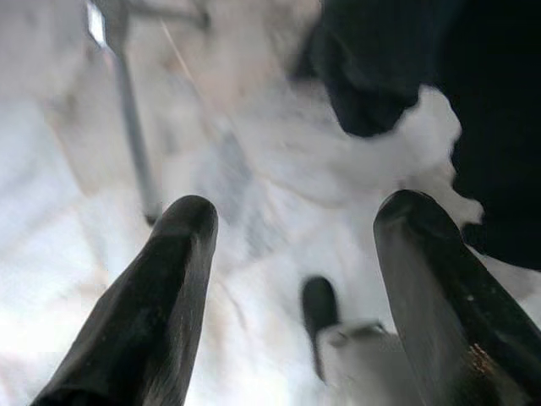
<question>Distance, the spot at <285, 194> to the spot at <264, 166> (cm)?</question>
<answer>7.0</answer>
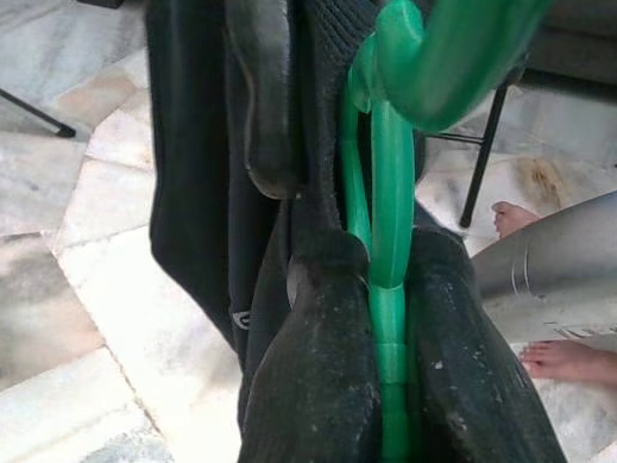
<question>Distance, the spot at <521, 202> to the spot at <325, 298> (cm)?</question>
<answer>108.7</answer>
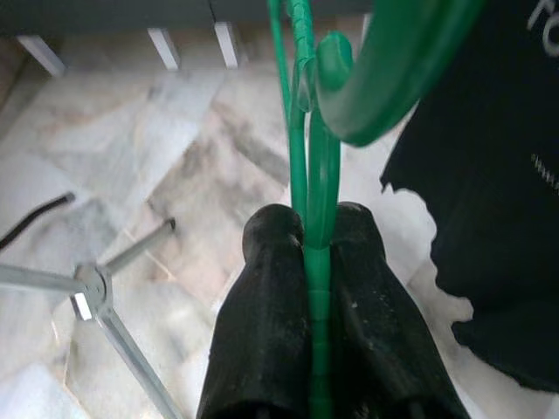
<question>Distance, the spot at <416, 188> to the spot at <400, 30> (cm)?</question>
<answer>55.8</answer>
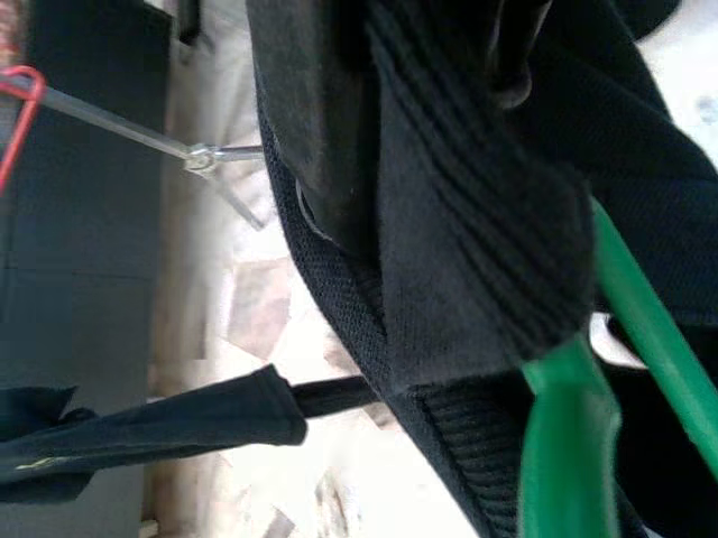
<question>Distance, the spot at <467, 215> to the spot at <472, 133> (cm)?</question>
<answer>1.1</answer>
